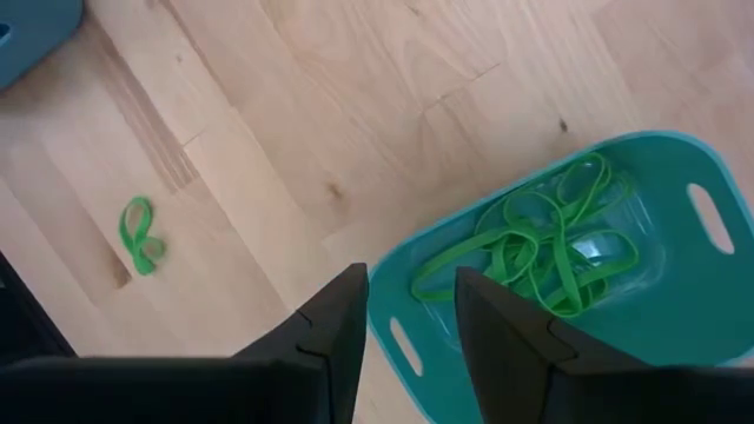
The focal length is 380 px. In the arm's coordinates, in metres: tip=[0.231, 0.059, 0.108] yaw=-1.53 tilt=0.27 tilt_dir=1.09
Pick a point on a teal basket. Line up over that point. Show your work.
Teal basket: at (660, 330)
Where the gripper would land: (443, 202)
Offset right in the picture ≈ 0.107 m
Offset up in the picture ≈ -0.051 m
Picture right, in the arm's axes = (cos(yaw), sin(yaw)) = (cos(-1.53), sin(-1.53)) = (0.041, -0.999)
Picture up, in the arm's axes = (-sin(yaw), cos(yaw)) = (0.999, 0.041)
Move = offset right × picture right + offset up × picture up = 0.107 × (0.041, -0.999) + (-0.051) × (0.999, 0.041) = (-0.047, -0.109) m
Goal = tip + move = (0.231, 0.059) + (-0.047, -0.109) = (0.184, -0.050) m
Distance to move = √((-0.047)² + (-0.109)²) = 0.119 m
Lined up already (within 0.02 m)? 0.119 ≥ 0.02, so no
